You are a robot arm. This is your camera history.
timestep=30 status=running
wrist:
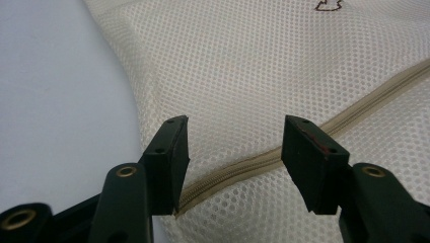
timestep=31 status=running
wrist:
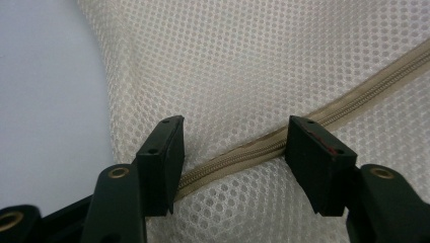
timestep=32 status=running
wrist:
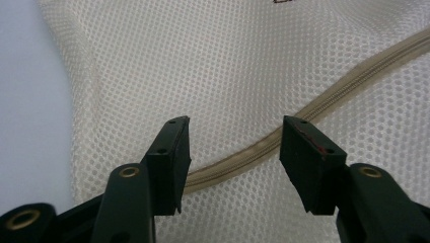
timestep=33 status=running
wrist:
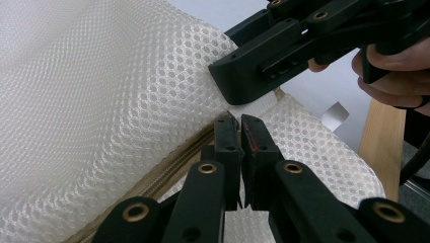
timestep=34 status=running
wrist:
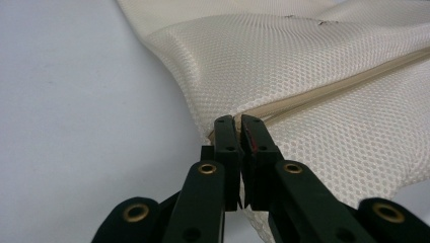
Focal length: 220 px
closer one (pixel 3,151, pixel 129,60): Pixel 3,151
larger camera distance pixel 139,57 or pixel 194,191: Pixel 139,57
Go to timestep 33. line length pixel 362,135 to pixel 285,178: 22.7 cm
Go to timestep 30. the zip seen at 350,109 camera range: 15.8 cm
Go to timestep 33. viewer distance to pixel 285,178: 6.3 cm
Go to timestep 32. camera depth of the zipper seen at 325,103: 13.9 cm
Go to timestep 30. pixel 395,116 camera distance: 15.0 cm
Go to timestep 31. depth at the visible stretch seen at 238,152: 9.9 cm
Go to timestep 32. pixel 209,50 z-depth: 18.2 cm
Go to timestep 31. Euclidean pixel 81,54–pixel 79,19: 3.6 cm
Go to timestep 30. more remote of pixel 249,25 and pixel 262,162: Pixel 249,25
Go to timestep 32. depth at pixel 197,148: 13.6 cm
